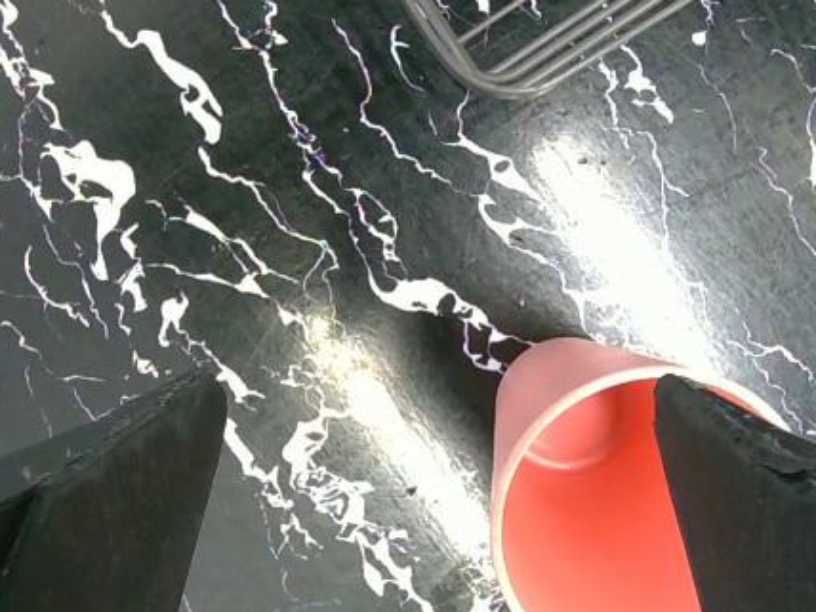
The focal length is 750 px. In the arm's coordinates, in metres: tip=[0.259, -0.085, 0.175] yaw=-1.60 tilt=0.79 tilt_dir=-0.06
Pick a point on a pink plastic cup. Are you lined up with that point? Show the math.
Pink plastic cup: pixel (586, 534)
Going straight down, the gripper lands at: (432, 309)
Gap right in the picture ≈ 0.057 m
Gap up in the picture ≈ -0.077 m
Picture right, in the arm's axes = (cos(yaw), sin(yaw)) = (cos(-1.60), sin(-1.60)) = (-0.029, -1.000)
Picture up, in the arm's axes = (-sin(yaw), cos(yaw)) = (1.000, -0.029)
Move = gap right × picture right + gap up × picture up = 0.057 × (-0.029, -1.000) + (-0.077) × (1.000, -0.029) = (-0.079, -0.055) m
Goal = tip + move = (0.259, -0.085) + (-0.079, -0.055) = (0.180, -0.140) m
Length of the move = √((-0.079)² + (-0.055)²) = 0.096 m
Lined up (within 0.02 m)? 0.096 ≥ 0.02, so no
